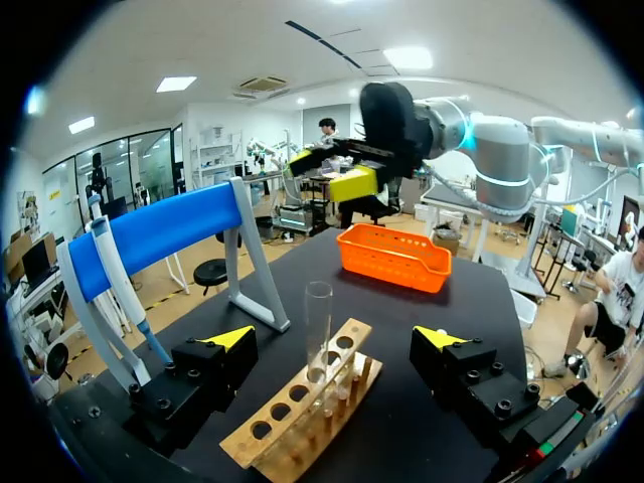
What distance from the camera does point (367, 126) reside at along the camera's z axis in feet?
0.77

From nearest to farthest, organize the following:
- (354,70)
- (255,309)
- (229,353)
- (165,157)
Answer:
(229,353) < (255,309) < (354,70) < (165,157)

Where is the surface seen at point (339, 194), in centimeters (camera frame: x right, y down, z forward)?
(0.7, -4.9, 18.2)

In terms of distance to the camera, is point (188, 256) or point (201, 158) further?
point (201, 158)

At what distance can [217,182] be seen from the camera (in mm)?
3926

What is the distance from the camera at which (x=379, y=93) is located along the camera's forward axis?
0.19 metres

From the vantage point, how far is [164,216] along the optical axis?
0.665 ft

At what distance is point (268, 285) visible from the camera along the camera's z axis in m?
0.34

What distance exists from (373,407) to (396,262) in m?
0.32

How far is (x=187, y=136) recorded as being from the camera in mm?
3282

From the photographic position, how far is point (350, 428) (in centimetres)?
21.0

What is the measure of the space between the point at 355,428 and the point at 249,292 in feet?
1.24

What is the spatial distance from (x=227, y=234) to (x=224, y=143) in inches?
192.79

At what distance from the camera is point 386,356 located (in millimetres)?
321

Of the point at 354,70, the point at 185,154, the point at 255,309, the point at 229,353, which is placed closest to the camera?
the point at 229,353

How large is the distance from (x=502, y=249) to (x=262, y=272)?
3519mm

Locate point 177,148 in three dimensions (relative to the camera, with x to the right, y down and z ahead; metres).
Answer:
(-3.848, -2.571, 3.841)

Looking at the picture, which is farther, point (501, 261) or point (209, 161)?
point (209, 161)

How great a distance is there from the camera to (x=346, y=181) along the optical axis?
17.4 centimetres

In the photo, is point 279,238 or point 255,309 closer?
point 255,309

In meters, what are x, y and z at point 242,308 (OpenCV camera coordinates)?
(-0.193, 0.123, 0.421)

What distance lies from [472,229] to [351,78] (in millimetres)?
3312

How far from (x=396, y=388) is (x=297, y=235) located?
2.63 meters
